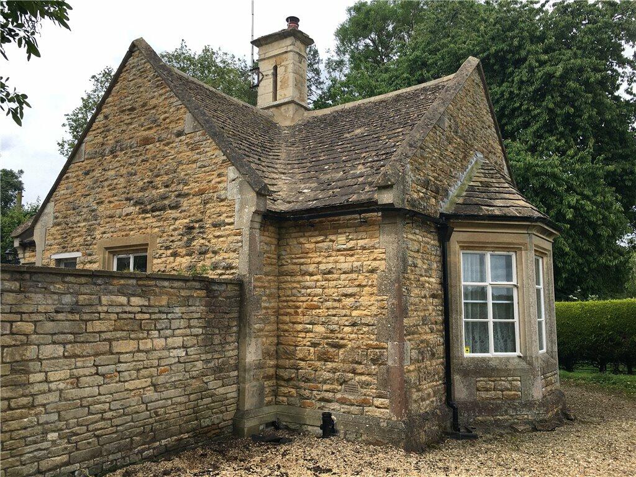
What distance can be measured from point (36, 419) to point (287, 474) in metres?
3.04

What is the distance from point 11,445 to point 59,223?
730 centimetres

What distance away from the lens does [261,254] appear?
896 cm

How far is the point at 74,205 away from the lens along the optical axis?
1173 centimetres

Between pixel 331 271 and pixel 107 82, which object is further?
pixel 107 82

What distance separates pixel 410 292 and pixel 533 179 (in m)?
11.6

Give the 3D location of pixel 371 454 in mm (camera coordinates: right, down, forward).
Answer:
(753, 3069, 7543)

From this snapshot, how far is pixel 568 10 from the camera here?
67.1ft

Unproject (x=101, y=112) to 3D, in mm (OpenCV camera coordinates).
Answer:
(-4848, -2817, 11914)

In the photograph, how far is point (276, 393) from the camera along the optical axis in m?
9.07

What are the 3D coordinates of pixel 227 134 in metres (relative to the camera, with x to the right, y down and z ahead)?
(-1.83, -2.11, 10.80)

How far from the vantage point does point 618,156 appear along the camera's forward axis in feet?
66.9

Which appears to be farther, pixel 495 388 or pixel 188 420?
pixel 495 388

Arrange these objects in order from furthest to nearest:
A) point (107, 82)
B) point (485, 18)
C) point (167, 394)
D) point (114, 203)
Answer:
point (107, 82), point (485, 18), point (114, 203), point (167, 394)

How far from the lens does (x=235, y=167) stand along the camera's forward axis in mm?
9133

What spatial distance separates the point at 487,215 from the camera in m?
9.53

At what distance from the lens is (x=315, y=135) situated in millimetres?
12641

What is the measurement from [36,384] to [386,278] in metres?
4.89

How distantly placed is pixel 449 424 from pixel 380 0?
27665 mm

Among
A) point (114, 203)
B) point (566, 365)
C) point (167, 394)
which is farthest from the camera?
point (566, 365)

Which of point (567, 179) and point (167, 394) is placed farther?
point (567, 179)

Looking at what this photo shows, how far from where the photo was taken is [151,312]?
7.30 m

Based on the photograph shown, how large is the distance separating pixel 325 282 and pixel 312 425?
230 centimetres
